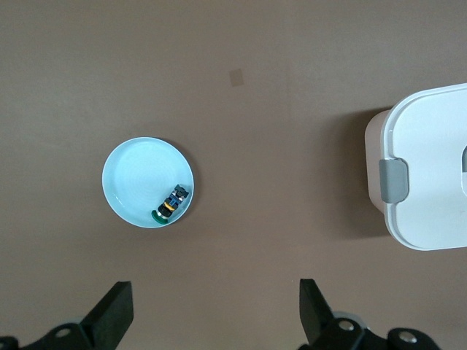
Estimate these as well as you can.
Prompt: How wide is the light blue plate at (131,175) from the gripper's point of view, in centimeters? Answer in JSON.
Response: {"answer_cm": 18.7}

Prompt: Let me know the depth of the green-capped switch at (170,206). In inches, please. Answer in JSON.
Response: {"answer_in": 21.5}

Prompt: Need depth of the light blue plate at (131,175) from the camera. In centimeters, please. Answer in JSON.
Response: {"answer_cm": 57.8}

